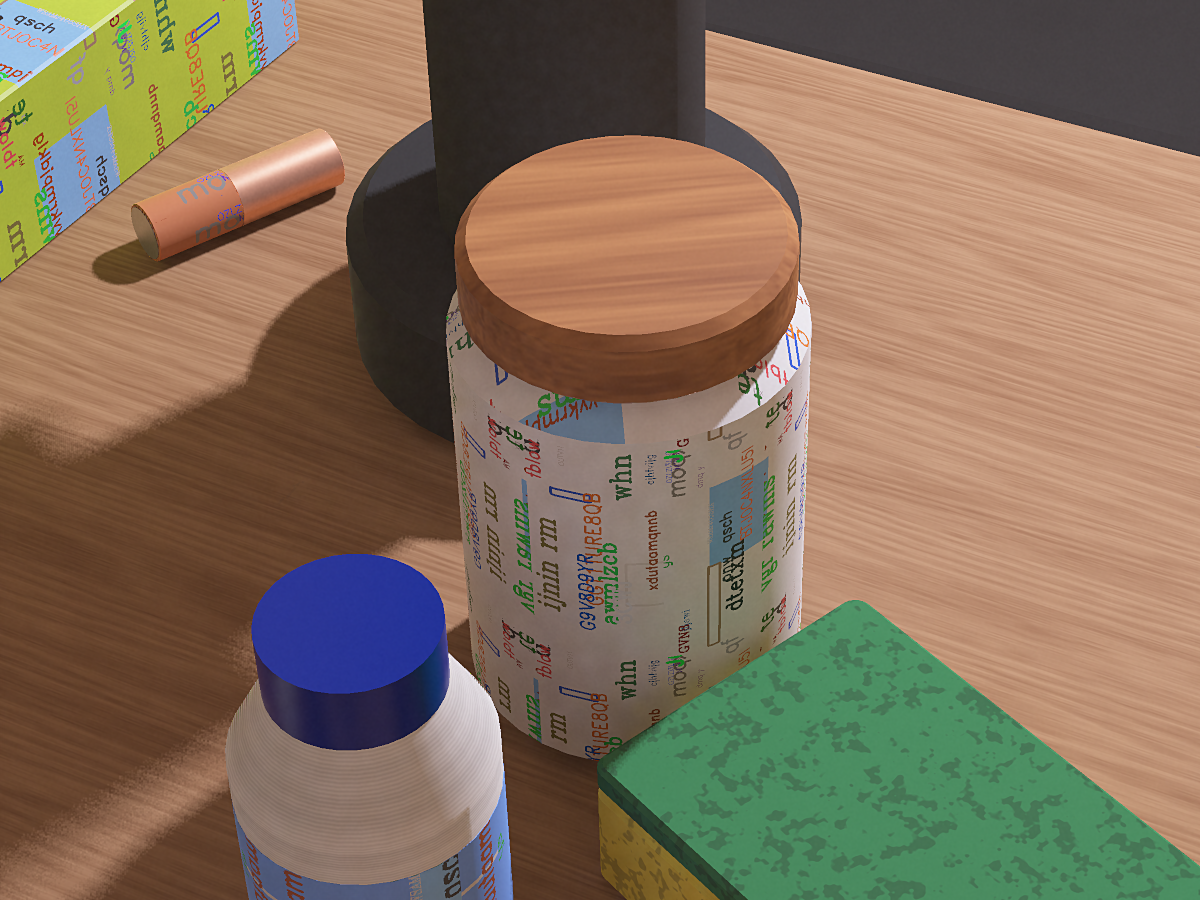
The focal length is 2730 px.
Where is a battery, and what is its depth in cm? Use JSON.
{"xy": [237, 194], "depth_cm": 63.4}
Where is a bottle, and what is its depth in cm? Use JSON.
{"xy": [365, 745], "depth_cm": 42.0}
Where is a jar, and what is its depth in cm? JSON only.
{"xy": [627, 432], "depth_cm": 45.6}
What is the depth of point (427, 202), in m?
0.592
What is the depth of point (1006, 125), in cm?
66.7
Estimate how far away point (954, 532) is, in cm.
56.3
